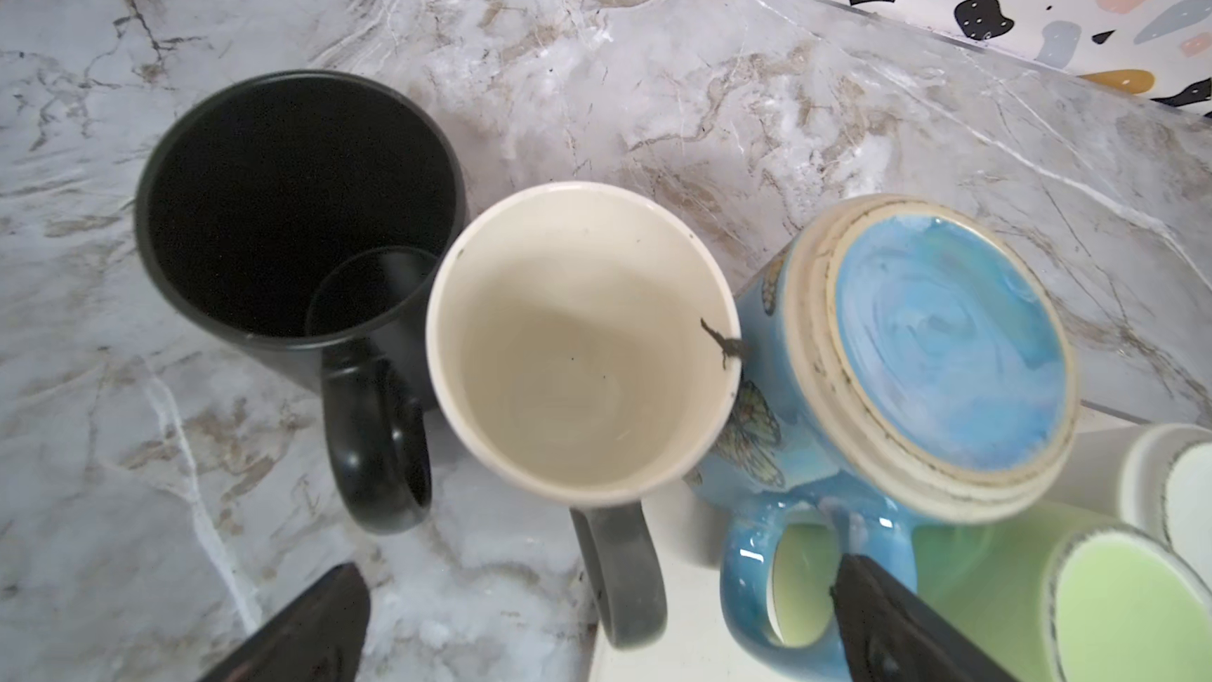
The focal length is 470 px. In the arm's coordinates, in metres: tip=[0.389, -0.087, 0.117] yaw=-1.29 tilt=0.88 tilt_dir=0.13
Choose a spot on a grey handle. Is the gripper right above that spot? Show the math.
Grey handle: at (622, 576)
Going straight down, the gripper lands at: (589, 575)
Error right in the image ≈ 0.008 m
Error up in the image ≈ 0.000 m
Image right, in the arm's axes = (cos(yaw), sin(yaw)) = (cos(-1.29), sin(-1.29)) = (0.277, -0.961)
Image up, in the arm's axes = (-sin(yaw), cos(yaw)) = (0.961, 0.277)
Move = error right × image right + error up × image up = 0.008 × (0.277, -0.961) + 0.000 × (0.961, 0.277) = (0.002, -0.008) m
Target = tip + move = (0.389, -0.087) + (0.002, -0.008) = (0.391, -0.095) m
Length of the move = √(0.002² + (-0.008)²) = 0.008 m
Lined up (within 0.02 m)? 0.008 < 0.02, so yes
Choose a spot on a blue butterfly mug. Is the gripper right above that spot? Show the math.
Blue butterfly mug: at (944, 347)
Going straight down, the gripper lands at: (589, 575)
Error right in the image ≈ 0.083 m
Error up in the image ≈ 0.048 m
Image right, in the arm's axes = (cos(yaw), sin(yaw)) = (cos(-1.29), sin(-1.29)) = (0.277, -0.961)
Image up, in the arm's axes = (-sin(yaw), cos(yaw)) = (0.961, 0.277)
Move = error right × image right + error up × image up = 0.083 × (0.277, -0.961) + 0.048 × (0.961, 0.277) = (0.069, -0.066) m
Target = tip + move = (0.389, -0.087) + (0.069, -0.066) = (0.458, -0.153) m
Length of the move = √(0.069² + (-0.066)²) = 0.095 m
Lined up (within 0.02 m)? 0.095 ≥ 0.02, so no
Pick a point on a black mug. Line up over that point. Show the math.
Black mug: at (295, 199)
Going straight down, the gripper lands at: (589, 575)
Error right in the image ≈ -0.098 m
Error up in the image ≈ 0.107 m
Image right, in the arm's axes = (cos(yaw), sin(yaw)) = (cos(-1.29), sin(-1.29)) = (0.277, -0.961)
Image up, in the arm's axes = (-sin(yaw), cos(yaw)) = (0.961, 0.277)
Move = error right × image right + error up × image up = -0.098 × (0.277, -0.961) + 0.107 × (0.961, 0.277) = (0.076, 0.124) m
Target = tip + move = (0.389, -0.087) + (0.076, 0.124) = (0.465, 0.037) m
Length of the move = √(0.076² + 0.124²) = 0.145 m
Lined up before moving (within 0.02 m)? 0.145 ≥ 0.02, so no
